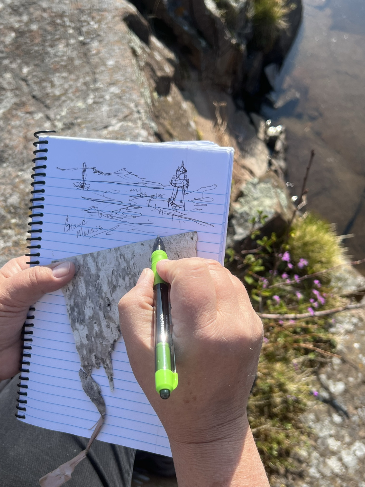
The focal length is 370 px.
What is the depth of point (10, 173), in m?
0.462
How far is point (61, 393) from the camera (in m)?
0.353
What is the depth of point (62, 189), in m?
0.352
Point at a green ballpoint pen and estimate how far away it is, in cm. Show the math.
Pixel: (162, 328)
Endpoints: (158, 236), (167, 398)
Apparent span = √((167 − 158)² + (398 − 236)²) = 162 px
True span ≈ 11.7 cm
Depth = focal length × true span ÷ apparent span = 370 × 11.7 ÷ 162 = 26.7 cm
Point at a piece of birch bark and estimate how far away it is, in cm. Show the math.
Pixel: (107, 293)
Endpoints: (77, 348), (189, 231)
Apparent span = √((189 − 77)² + (348 − 231)²) = 162 px
True span ≈ 15.3 cm
Depth = focal length × true span ÷ apparent span = 370 × 15.3 ÷ 162 = 34.9 cm
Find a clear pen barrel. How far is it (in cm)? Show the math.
Pixel: (163, 326)
Endpoints: (160, 283), (165, 368)
Apparent span = √((165 − 160)² + (368 − 283)²) = 85 px
True span ≈ 6.4 cm
Depth = focal length × true span ÷ apparent span = 370 × 6.4 ÷ 85 = 27.9 cm
